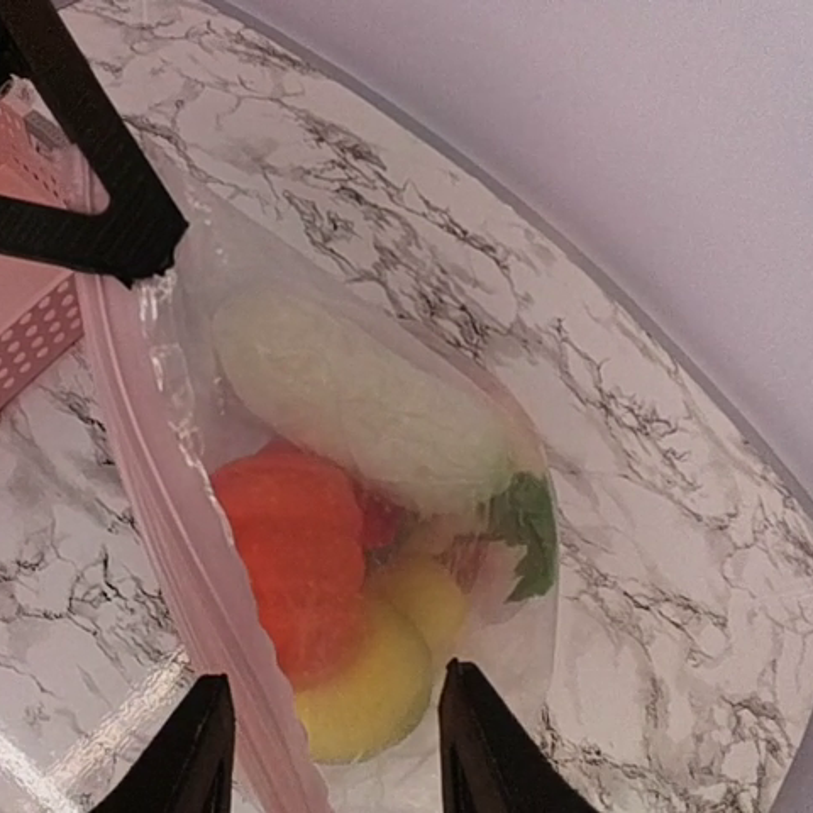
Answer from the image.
Discarding the one that sits higher in the picture, which of the yellow fruit at <342, 707> or the whitish-green cabbage at <422, 436> is kept?
a: the whitish-green cabbage
b: the yellow fruit
-> b
A scan reads the image's pixels row by row starting from the top. Which does it reach first, the yellow fruit at <342, 707> or the whitish-green cabbage at <422, 436>?
a: the yellow fruit
b: the whitish-green cabbage
-> b
